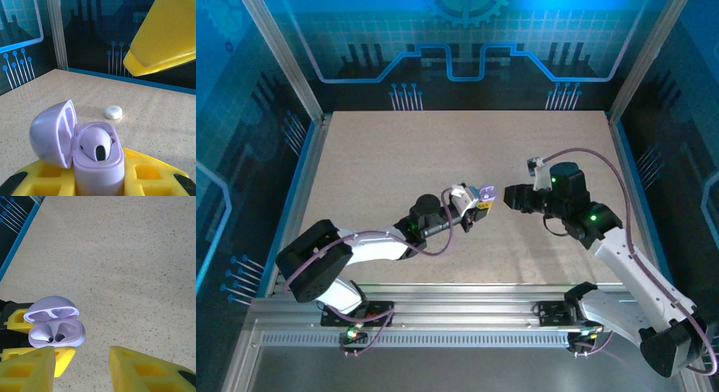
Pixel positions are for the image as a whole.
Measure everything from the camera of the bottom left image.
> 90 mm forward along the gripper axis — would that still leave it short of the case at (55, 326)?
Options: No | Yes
No
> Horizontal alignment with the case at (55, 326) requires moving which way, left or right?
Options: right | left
left
